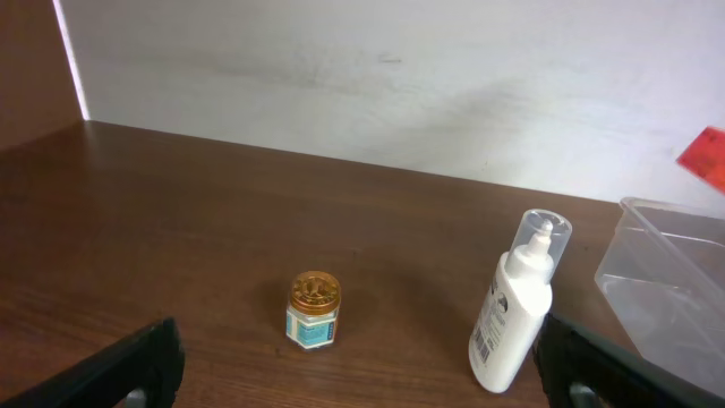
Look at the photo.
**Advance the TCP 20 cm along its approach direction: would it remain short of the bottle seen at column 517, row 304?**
No

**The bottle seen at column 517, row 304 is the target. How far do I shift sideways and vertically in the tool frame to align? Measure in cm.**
right 9.8; down 8.6

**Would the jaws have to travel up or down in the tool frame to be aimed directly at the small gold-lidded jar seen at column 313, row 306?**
down

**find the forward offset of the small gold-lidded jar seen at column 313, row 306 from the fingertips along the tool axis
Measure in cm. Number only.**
13.7

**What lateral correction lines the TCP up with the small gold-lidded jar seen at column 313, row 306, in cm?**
left 3.6

